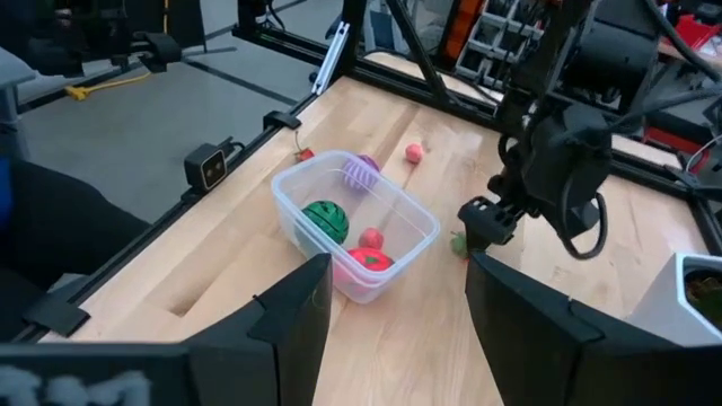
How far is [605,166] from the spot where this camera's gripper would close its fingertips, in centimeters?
27.7

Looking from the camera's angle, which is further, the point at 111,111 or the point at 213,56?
the point at 213,56

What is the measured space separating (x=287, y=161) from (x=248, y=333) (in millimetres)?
503

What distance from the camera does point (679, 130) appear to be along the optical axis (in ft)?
7.134

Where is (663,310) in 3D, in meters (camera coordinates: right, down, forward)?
(0.273, 0.096, 0.327)

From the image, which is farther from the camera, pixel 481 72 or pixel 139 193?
pixel 481 72

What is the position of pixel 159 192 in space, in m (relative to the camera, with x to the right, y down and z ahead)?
(-0.835, -0.052, 1.500)

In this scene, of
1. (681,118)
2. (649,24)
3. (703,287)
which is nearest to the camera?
(649,24)

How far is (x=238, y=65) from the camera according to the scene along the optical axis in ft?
7.792

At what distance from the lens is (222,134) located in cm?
184.3

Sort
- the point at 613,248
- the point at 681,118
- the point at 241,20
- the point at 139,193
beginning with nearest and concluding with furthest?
the point at 613,248 → the point at 241,20 → the point at 139,193 → the point at 681,118

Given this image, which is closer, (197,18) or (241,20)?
(241,20)

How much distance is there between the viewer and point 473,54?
7.233 feet

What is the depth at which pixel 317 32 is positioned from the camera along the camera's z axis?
2.929m

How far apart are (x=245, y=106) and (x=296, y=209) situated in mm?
1869

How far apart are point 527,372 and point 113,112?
2.218 meters

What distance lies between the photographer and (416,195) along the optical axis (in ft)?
1.795

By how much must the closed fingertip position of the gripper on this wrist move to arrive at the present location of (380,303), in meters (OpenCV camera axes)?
(0.010, 0.091, 0.295)

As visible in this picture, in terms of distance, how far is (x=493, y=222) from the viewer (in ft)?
1.223

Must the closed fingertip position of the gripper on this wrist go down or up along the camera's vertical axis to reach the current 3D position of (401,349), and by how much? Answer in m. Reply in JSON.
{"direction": "down", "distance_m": 0.128}

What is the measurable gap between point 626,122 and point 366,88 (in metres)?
0.527

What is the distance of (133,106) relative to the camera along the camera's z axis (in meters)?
1.881

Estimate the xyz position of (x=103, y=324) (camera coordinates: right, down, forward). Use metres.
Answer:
(-0.240, 0.111, 0.336)

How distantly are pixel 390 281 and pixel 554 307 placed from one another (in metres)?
0.300

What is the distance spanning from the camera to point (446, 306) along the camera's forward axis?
41.7cm

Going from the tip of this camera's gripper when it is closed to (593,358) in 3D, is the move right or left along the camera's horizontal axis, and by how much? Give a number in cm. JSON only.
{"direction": "right", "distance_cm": 2.4}

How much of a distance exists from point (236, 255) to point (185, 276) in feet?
0.184
